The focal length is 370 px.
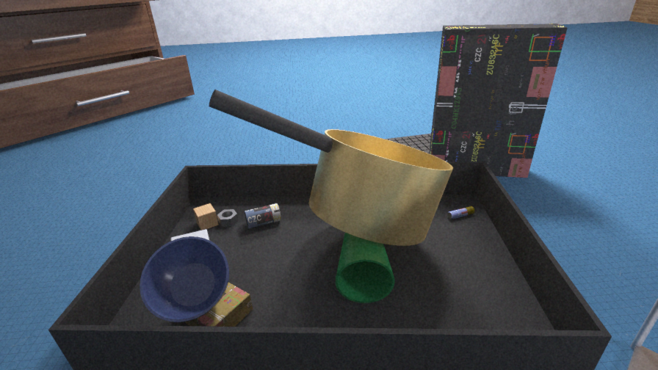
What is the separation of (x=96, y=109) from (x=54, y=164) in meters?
0.297

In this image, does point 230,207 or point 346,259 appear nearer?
point 346,259

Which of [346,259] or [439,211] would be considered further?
[439,211]

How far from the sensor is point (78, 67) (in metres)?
1.519

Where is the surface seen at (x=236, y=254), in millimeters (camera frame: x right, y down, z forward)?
(-156, 116, 616)

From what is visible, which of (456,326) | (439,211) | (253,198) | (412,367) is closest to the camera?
(412,367)

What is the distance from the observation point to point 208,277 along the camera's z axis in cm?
50.0

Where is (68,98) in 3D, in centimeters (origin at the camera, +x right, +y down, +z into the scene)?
(-79.0, -26.2, 111.4)

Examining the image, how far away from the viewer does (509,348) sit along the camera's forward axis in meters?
0.389

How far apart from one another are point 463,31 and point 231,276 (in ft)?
1.967

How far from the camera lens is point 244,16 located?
2567mm

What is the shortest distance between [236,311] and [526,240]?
42.3 cm

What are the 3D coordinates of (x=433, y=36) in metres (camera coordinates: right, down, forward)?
(0.721, -1.024, 2.528)

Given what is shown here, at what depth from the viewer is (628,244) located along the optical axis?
60.4 centimetres

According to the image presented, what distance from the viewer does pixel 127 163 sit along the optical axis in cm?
94.7

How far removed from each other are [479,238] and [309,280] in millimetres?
300

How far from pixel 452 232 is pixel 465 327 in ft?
0.662

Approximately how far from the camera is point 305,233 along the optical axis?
0.657 metres

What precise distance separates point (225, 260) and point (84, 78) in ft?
3.271

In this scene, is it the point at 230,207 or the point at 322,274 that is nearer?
the point at 322,274

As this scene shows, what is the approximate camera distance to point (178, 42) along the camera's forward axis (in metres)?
2.610

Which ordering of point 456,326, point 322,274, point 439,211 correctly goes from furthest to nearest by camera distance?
point 439,211
point 322,274
point 456,326

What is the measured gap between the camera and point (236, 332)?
39.5 centimetres
